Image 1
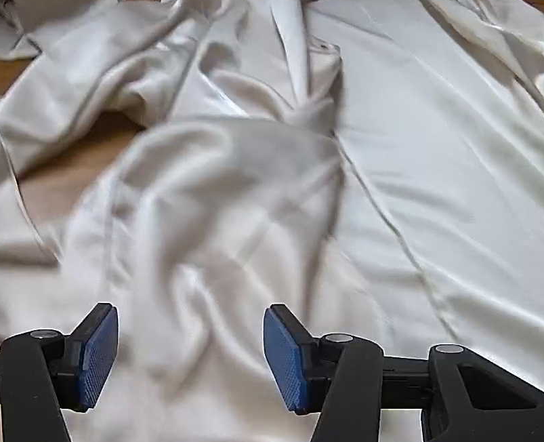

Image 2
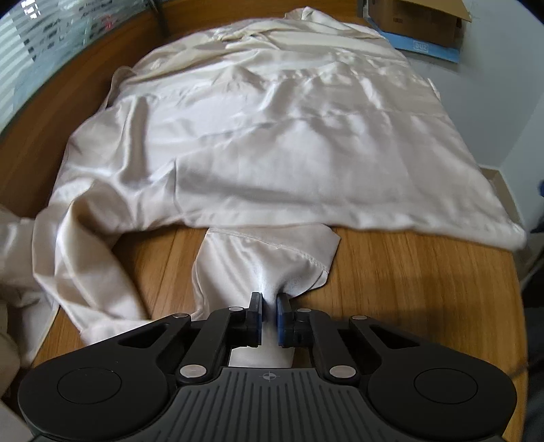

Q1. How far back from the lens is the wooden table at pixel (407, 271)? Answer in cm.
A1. 14.7 centimetres

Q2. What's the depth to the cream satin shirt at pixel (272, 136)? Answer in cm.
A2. 20.8 centimetres

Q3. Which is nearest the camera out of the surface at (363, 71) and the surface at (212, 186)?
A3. the surface at (212, 186)

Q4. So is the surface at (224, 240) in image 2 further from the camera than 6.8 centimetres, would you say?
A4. yes

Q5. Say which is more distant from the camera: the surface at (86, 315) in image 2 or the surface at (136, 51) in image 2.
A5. the surface at (136, 51) in image 2

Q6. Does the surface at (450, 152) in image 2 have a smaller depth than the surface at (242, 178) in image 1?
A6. yes

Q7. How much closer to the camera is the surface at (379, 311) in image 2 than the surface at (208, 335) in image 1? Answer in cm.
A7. 8.2 centimetres

